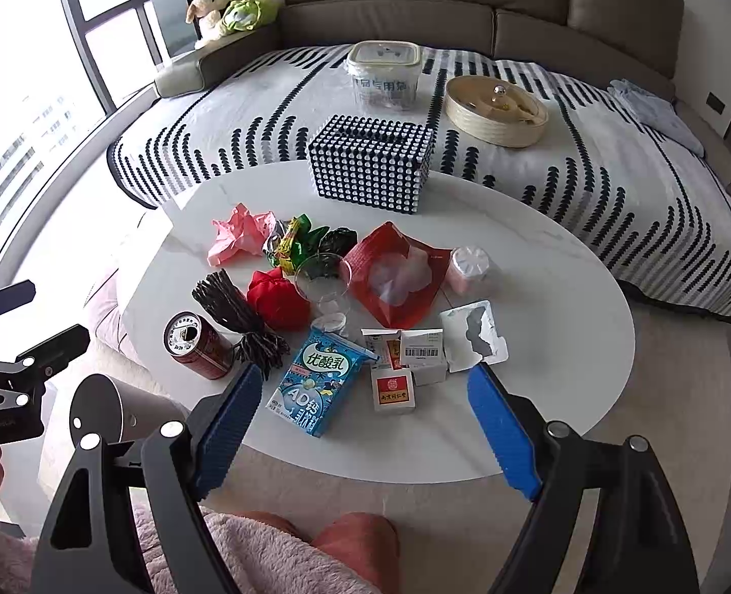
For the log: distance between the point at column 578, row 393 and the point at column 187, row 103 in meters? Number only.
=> 1.272
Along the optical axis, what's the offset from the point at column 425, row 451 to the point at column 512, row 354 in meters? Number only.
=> 0.050
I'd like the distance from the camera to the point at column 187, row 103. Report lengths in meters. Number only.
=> 0.786
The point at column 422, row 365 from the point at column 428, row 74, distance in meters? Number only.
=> 0.818
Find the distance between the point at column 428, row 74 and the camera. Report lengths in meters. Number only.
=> 0.727
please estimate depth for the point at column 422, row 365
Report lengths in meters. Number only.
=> 0.358
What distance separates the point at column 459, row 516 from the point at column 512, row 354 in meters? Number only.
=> 0.488
